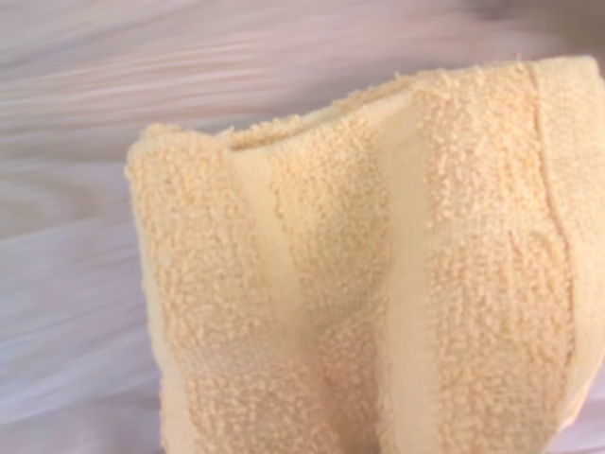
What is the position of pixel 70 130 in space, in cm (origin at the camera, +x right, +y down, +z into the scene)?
(-7.6, -3.1, 18.0)

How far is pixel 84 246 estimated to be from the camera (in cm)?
17.7

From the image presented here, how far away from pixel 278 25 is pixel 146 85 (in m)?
0.047

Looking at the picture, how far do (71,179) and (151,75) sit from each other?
0.041 meters

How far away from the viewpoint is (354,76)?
18.5cm

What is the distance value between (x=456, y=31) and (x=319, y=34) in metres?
0.045

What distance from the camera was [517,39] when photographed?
0.620ft

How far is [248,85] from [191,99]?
1.9 centimetres

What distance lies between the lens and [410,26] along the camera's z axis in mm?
188

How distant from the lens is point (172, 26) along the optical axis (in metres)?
0.185

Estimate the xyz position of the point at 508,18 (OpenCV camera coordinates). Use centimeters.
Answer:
(6.6, -7.0, 19.0)

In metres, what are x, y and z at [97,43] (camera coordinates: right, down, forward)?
(-0.068, -0.060, 0.183)

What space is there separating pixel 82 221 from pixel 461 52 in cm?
13.3

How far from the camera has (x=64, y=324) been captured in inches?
6.85

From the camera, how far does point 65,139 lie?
0.589 feet

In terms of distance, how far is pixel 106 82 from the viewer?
182mm

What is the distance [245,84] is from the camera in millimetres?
183
